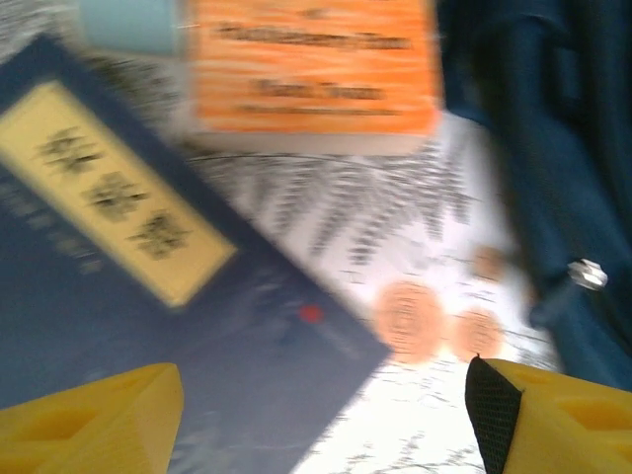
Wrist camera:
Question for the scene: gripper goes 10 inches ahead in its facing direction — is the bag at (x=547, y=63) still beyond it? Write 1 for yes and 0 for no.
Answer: 0
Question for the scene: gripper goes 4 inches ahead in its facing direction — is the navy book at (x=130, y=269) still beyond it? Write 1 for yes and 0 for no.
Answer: 0
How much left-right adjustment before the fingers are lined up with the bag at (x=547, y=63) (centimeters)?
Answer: Close to 10.4 centimeters right.
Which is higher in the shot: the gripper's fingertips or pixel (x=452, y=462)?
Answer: In the shot, the gripper's fingertips appear higher than pixel (x=452, y=462).
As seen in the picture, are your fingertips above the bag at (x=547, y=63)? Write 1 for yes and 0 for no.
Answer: 0.
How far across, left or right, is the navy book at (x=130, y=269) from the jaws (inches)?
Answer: 2.8 inches left or so.
